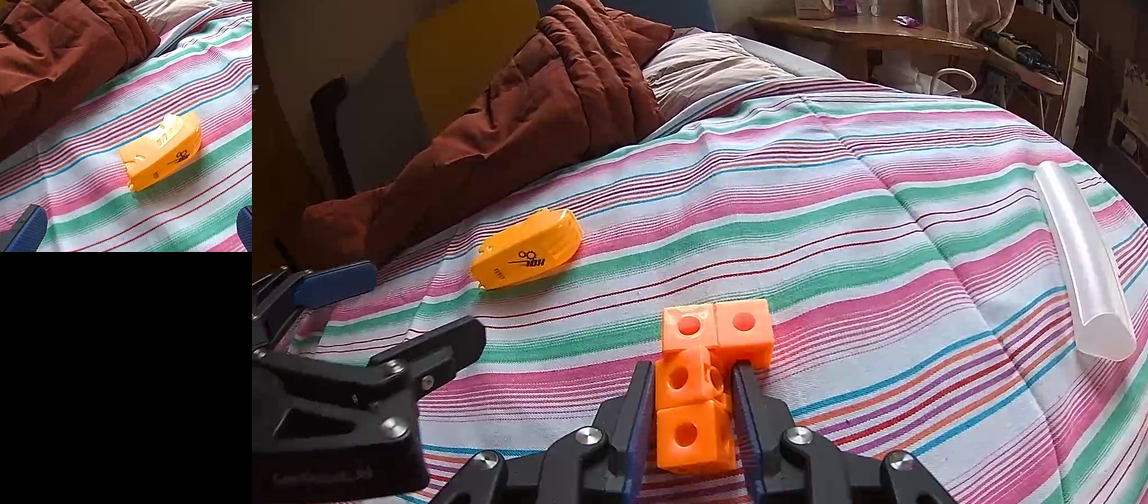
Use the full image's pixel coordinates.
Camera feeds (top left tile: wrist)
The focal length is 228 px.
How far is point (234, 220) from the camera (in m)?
0.140
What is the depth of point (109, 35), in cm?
24.1
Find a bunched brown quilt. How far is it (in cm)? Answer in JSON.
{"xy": [13, 73], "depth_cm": 20.3}
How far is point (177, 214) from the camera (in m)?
0.151
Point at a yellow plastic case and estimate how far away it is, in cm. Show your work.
Pixel: (162, 155)
Opposite edges: (126, 168), (200, 126)
Size in pixels = sqrt((200 - 126)**2 + (168 - 126)**2) = 85 px
Real size ~ 6.2 cm
Depth = focal length * real size / size in pixels = 228 * 6.2 / 85 = 16.6 cm
